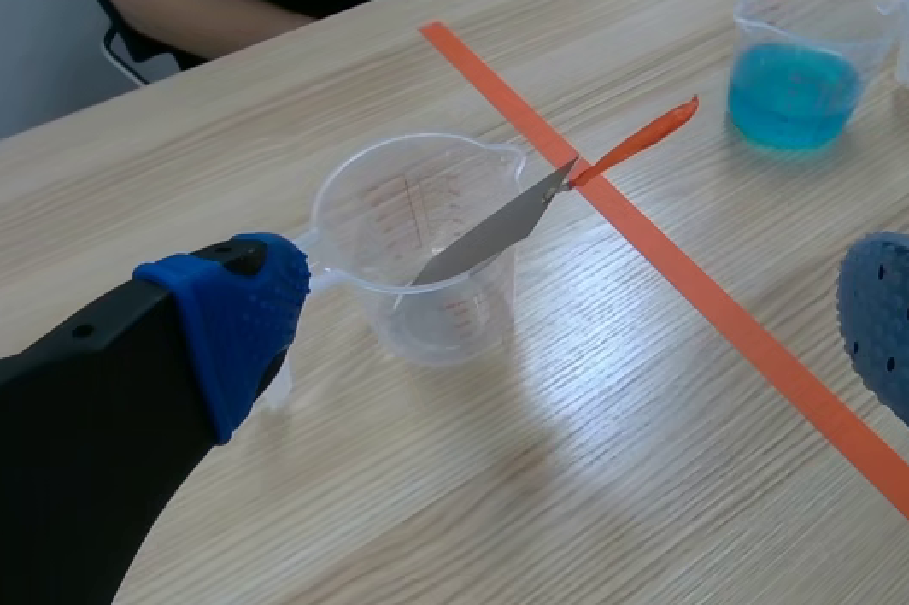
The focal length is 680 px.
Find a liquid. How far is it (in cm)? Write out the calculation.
Position in the image: (793, 96)
Opposite edges: (729, 85), (854, 108)
Apparent size = sqrt((854 - 729)^2 + (108 - 85)^2) = 127 px
True size: about 7.4 cm
Depth = focal length * true size / apparent size = 680 * 7.4 / 127 = 39.6 cm
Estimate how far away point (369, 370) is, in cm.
34.1
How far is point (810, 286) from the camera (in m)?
0.360
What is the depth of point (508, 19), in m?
0.532
